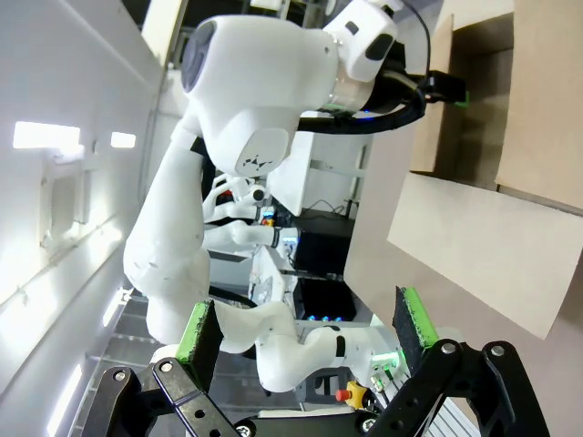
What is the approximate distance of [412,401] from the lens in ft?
0.257

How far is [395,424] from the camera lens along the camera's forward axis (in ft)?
0.236

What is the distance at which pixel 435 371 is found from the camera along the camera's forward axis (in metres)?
0.087

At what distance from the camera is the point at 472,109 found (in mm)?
455

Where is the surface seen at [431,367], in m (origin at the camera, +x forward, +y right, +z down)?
(0.089, 0.044, 0.042)

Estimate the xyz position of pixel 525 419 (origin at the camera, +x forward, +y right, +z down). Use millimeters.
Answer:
(62, 65, 52)

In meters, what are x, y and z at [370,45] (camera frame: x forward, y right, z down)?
(0.222, 0.064, -0.140)

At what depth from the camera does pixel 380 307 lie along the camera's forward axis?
30.06 inches

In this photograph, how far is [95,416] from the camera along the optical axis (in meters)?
0.075

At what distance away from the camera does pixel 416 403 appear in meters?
0.077

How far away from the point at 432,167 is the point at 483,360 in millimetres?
394

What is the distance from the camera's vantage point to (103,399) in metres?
0.082

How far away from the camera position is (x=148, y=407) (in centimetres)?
9.5
